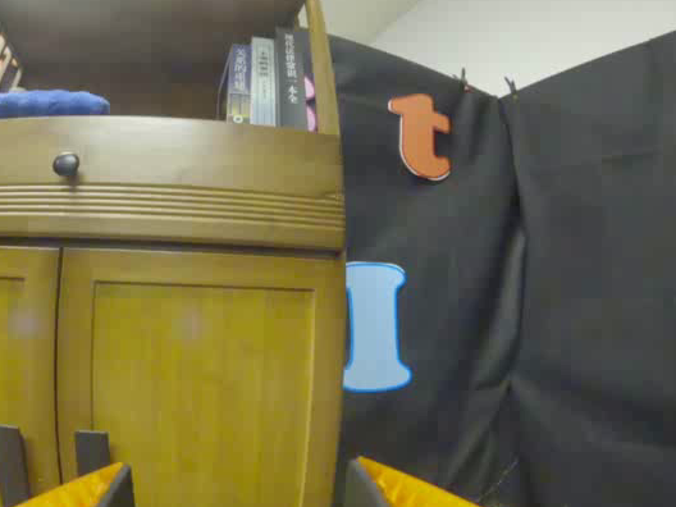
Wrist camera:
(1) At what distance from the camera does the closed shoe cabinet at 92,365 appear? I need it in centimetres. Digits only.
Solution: 30.7
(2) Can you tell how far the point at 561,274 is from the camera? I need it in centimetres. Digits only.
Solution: 91.7
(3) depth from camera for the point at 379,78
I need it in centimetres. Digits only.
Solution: 126.1
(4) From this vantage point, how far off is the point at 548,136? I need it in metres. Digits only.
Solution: 1.030
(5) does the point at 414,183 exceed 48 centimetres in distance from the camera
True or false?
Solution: True
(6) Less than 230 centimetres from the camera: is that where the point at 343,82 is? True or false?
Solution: True
